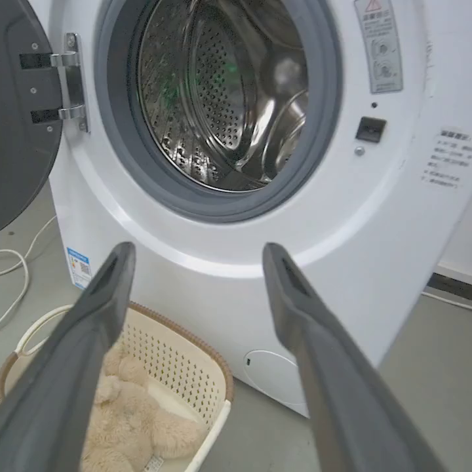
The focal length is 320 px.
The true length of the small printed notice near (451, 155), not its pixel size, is 4.7 cm.
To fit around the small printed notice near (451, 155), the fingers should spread 3.2 cm.
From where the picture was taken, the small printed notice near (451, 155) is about 26.3 cm away.
